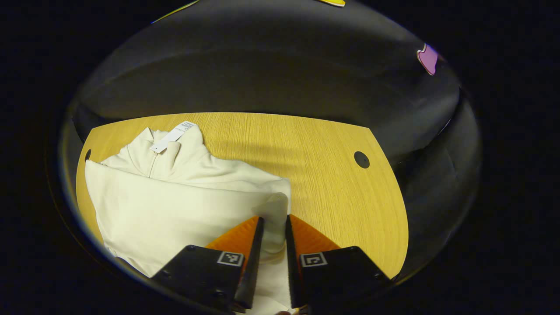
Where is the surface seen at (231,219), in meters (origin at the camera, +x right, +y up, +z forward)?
(-0.059, -0.081, 0.151)

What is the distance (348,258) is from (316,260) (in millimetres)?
20

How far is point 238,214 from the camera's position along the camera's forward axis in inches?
6.11

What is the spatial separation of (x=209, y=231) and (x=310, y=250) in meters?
0.131

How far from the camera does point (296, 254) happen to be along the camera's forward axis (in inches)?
2.72

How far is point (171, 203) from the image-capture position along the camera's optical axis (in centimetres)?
14.9

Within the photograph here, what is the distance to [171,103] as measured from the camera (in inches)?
10.46

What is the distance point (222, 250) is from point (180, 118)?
389 mm

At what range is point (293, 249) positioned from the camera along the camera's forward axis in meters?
0.076

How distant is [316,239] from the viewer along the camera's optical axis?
86 mm

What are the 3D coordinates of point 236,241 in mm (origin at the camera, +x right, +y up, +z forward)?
(-31, -65, 82)

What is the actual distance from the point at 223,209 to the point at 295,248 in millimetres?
113

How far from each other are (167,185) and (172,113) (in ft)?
0.941

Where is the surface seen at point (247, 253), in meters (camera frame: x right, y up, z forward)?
(-0.020, -0.066, 0.068)

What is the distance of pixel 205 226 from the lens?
141 mm

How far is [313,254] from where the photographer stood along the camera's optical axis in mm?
62

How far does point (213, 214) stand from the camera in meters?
0.150

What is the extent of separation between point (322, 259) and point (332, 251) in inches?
0.44
